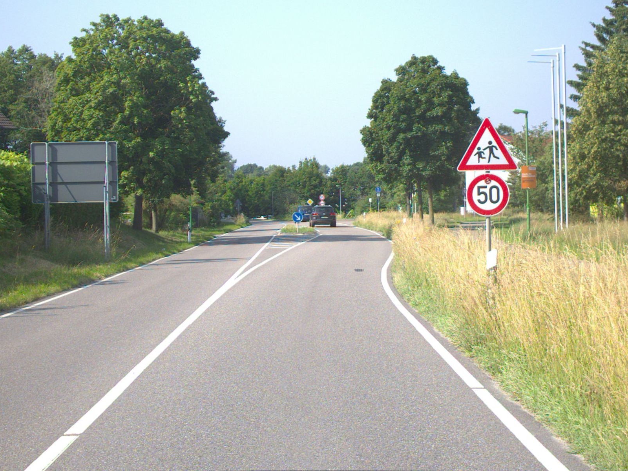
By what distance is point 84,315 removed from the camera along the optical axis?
19460 millimetres

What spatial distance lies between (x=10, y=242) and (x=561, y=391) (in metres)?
25.9

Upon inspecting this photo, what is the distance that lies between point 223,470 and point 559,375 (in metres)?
3.33

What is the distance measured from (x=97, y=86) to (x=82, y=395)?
51.9 meters

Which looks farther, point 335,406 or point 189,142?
point 189,142

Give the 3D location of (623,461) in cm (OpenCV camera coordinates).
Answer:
(178, 129, 772)

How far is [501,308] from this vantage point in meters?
13.5

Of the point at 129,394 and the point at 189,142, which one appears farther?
the point at 189,142

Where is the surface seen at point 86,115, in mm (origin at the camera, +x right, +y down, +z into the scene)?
(-10175, -5319, 60096)

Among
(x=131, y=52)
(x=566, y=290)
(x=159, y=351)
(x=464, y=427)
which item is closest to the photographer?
(x=464, y=427)

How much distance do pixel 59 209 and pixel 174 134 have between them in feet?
59.4

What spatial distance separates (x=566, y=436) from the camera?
8924mm

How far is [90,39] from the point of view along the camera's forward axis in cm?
6379

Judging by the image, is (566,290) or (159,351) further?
(159,351)

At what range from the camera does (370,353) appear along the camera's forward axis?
14.2 metres

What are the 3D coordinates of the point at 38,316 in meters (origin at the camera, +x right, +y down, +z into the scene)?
(-4.04, 1.18, 19.72)

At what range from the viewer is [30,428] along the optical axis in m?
9.34

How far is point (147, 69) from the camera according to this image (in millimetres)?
62153

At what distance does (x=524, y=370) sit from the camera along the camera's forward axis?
11120 millimetres

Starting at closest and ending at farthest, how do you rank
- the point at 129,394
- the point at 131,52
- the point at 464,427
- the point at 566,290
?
the point at 464,427 → the point at 129,394 → the point at 566,290 → the point at 131,52

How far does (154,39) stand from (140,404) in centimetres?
5236

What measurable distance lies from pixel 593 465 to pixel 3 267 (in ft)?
73.1

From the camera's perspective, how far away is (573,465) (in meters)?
8.08
